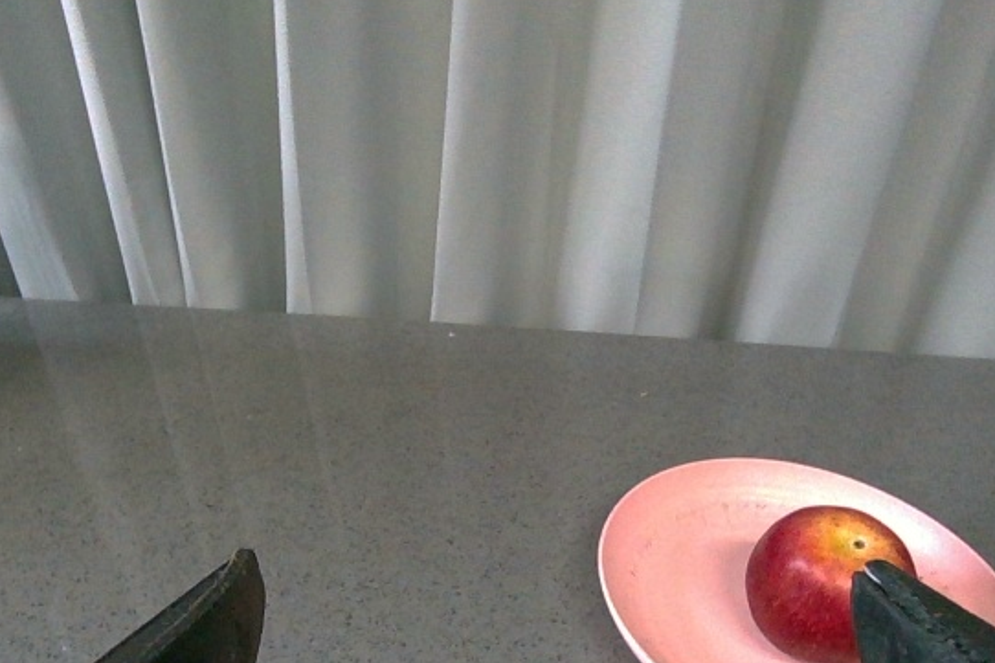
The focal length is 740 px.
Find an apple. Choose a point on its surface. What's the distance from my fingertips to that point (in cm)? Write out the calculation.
Where the fingertips would meet: at (547, 582), depth: about 10.2 cm
Apple: at (804, 559), depth: about 36.0 cm
Ahead = object depth - fingertip depth = 36.0 - 10.2 = 25.8 cm
Right of the fingertips: about 15.0 cm
Down from the fingertips: about 4.4 cm
Total distance = sqrt(ahead^2 + right^2 + down^2) = sqrt(25.8^2 + 15.0^2 + 4.4^2) = 30.2 cm
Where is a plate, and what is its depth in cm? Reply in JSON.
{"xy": [678, 537], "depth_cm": 46.6}
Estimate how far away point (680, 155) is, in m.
0.629
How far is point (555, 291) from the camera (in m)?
0.732
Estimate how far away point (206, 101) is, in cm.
65.2
